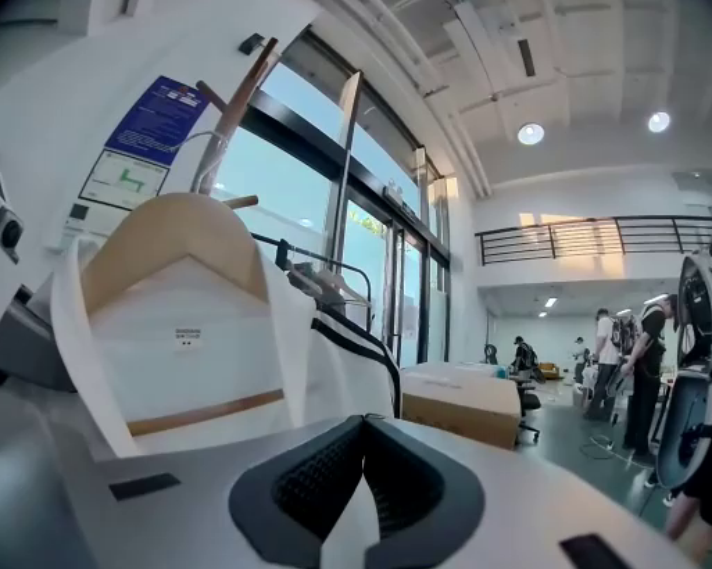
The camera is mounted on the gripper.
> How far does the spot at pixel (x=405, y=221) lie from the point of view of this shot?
About 240.6 cm
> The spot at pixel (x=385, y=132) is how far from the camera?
About 263.4 cm
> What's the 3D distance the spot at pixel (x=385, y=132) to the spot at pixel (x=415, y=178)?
About 88.6 cm
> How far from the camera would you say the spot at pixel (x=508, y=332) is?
About 451.8 cm
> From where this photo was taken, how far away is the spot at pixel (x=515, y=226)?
About 390.5 cm
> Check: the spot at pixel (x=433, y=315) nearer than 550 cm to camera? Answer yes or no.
Yes
